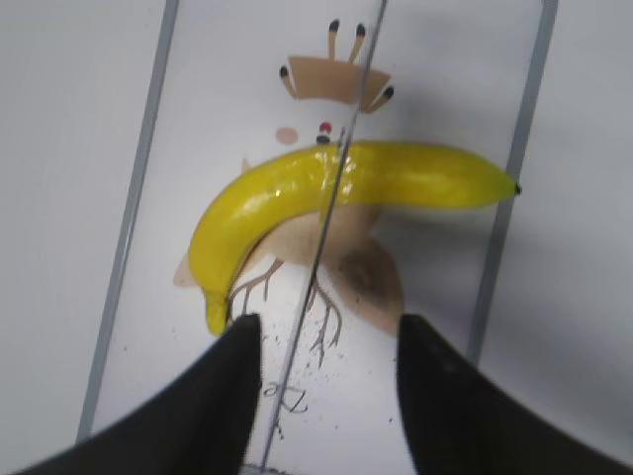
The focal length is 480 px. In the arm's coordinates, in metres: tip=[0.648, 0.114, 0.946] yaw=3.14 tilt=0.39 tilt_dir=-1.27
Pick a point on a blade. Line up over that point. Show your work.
Blade: at (314, 260)
Going straight down, the gripper lands at: (358, 281)
Gap right in the image ≈ -0.026 m
Gap up in the image ≈ 0.012 m
Image right, in the arm's axes = (cos(yaw), sin(yaw)) = (cos(3.14), sin(3.14)) = (-1.000, 0.002)
Image up, in the arm's axes = (-sin(yaw), cos(yaw)) = (-0.002, -1.000)
Move = gap right * image right + gap up * image up = -0.026 * (-1.000, 0.002) + 0.012 * (-0.002, -1.000) = (0.026, -0.012) m
New position = tip + move = (0.648, 0.114) + (0.026, -0.012) = (0.674, 0.102) m
Distance to move = sqrt(0.026^2 + (-0.012)^2) = 0.029 m
Lined up before moving (within 0.02 m)? 0.029 >= 0.02, so no
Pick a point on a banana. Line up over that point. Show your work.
Banana: at (416, 178)
Going straight down, the gripper lands at: (358, 281)
Gap right in the image ≈ 0.031 m
Gap up in the image ≈ 0.057 m
Image right, in the arm's axes = (cos(yaw), sin(yaw)) = (cos(3.14), sin(3.14)) = (-1.000, 0.002)
Image up, in the arm's axes = (-sin(yaw), cos(yaw)) = (-0.002, -1.000)
Move = gap right * image right + gap up * image up = 0.031 * (-1.000, 0.002) + 0.057 * (-0.002, -1.000) = (-0.031, -0.057) m
New position = tip + move = (0.648, 0.114) + (-0.031, -0.057) = (0.617, 0.057) m
Distance to move = sqrt((-0.031)^2 + (-0.057)^2) = 0.065 m
Lined up before moving (within 0.02 m)? 0.065 >= 0.02, so no
